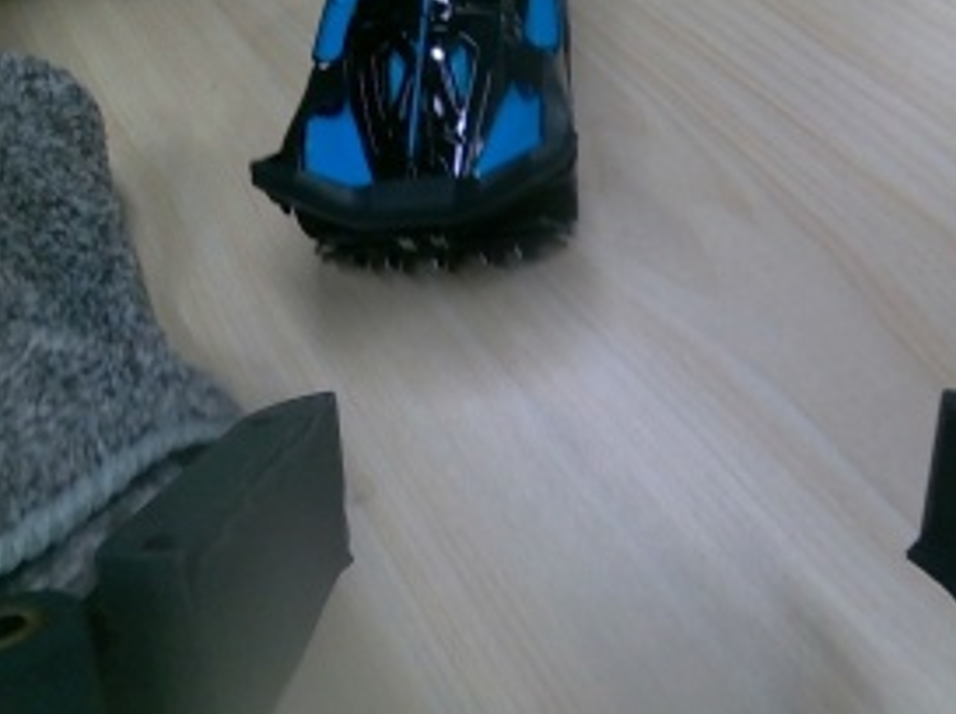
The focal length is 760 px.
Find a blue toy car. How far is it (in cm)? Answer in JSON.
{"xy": [421, 173], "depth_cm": 15.7}
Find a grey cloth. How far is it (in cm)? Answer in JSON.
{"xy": [19, 404], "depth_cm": 13.5}
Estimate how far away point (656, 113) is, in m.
0.20
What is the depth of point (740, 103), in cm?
20.2
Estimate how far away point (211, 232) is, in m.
0.20
